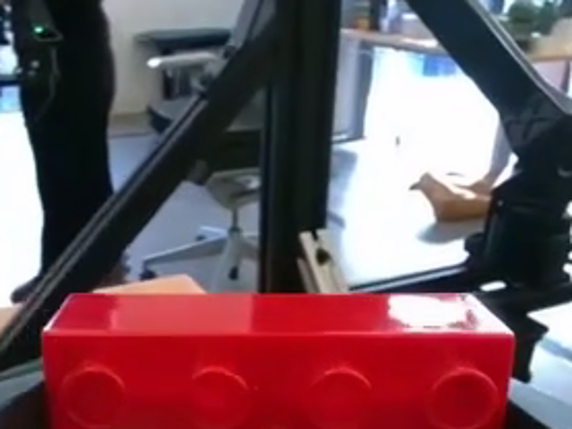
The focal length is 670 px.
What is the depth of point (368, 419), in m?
0.093
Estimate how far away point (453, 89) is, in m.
3.694
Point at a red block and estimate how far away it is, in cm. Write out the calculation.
Location: (263, 411)
Edges: (52, 414), (502, 414)
Apparent size = 502 - 52 = 450 px
True size ≈ 6.2 cm
Distance from the camera = focal length × true size / apparent size = 670 × 6.2 / 450 = 9.2 cm
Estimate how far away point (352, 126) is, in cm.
409.2
